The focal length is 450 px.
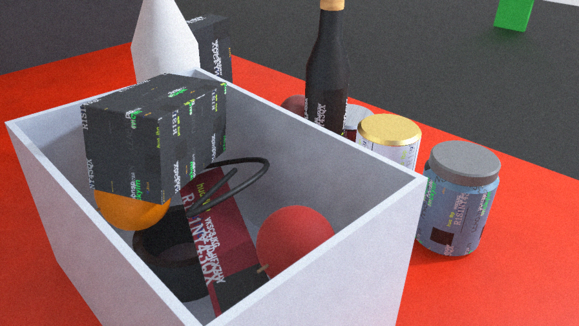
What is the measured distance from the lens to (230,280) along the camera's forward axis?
0.35 m

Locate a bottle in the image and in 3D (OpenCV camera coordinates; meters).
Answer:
(328,72), at (0.051, -0.118, 0.580)

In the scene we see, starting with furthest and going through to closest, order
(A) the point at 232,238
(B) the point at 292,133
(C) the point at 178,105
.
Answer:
(B) the point at 292,133 > (A) the point at 232,238 > (C) the point at 178,105

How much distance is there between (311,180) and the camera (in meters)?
0.42

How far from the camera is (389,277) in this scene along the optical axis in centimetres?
35.8

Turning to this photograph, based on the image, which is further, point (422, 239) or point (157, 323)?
point (422, 239)

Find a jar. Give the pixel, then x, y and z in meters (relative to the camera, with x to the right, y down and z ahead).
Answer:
(457, 196), at (0.169, 0.034, 0.451)

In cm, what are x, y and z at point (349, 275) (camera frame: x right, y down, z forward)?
(4.0, 7.6, 30.2)

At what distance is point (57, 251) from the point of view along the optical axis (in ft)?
1.49

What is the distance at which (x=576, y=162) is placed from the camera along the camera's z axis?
182.9 centimetres

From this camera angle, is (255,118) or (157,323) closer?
(157,323)

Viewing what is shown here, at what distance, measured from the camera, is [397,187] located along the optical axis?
13.65 inches

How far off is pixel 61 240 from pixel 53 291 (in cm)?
7.9

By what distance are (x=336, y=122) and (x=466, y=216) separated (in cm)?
22.9

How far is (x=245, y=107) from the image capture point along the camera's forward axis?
457 mm

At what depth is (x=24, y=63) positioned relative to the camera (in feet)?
3.08

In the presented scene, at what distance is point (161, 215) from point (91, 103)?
13.8 centimetres

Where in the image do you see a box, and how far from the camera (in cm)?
(154, 136), 33.3 cm

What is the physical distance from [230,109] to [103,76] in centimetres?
55.1

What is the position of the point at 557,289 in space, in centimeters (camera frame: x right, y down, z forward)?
(27.6, 13.0, 46.2)
